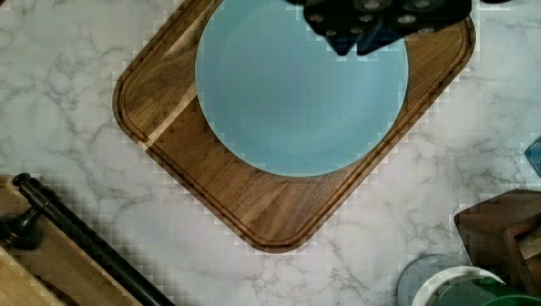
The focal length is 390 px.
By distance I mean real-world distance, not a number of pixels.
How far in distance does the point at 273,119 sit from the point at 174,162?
139mm

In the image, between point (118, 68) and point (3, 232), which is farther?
point (118, 68)

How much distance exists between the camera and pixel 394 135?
478mm

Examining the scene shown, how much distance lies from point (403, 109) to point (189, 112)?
0.266 meters

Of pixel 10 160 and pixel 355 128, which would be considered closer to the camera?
pixel 355 128

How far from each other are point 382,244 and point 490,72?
0.252 m

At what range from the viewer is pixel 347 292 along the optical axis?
488 millimetres

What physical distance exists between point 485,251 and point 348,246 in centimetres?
15.0

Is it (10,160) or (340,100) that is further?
(10,160)

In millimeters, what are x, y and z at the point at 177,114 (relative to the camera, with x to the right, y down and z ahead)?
(-125, -45, 502)

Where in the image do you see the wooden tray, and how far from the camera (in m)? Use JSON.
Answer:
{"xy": [255, 211], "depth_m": 0.490}

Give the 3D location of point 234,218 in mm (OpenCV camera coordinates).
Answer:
(-53, 87, 492)

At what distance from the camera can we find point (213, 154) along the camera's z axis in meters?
0.496

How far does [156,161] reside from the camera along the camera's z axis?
0.504 metres

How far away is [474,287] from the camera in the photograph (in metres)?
0.365

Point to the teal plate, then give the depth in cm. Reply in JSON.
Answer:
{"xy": [300, 109], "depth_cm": 47.9}

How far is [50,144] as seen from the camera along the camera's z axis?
52.1 cm

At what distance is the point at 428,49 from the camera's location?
1.578 ft

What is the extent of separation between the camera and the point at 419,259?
1.597 feet
